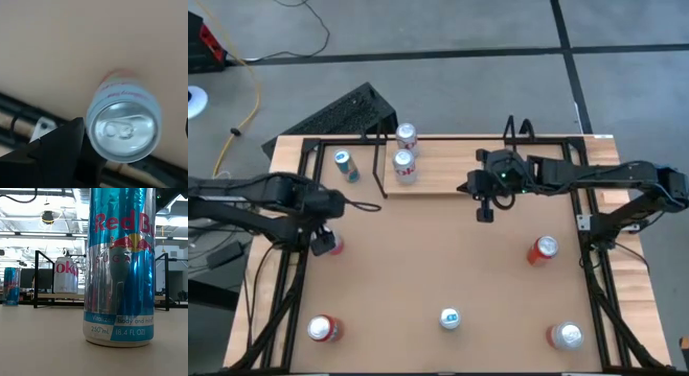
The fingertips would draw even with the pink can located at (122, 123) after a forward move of 3cm.
